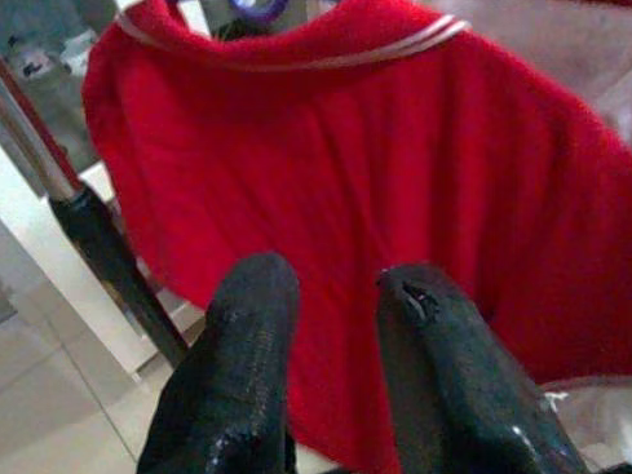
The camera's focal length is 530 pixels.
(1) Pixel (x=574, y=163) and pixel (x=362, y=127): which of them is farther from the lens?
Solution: Pixel (x=362, y=127)
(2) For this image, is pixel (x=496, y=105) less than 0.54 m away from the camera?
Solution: Yes
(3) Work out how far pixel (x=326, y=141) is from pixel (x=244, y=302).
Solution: 0.24 m
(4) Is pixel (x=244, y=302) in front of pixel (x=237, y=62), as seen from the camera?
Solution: Yes
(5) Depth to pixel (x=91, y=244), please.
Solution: 0.34 m
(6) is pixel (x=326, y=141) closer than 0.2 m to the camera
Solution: No
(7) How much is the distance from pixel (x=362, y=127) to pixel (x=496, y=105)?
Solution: 0.07 m
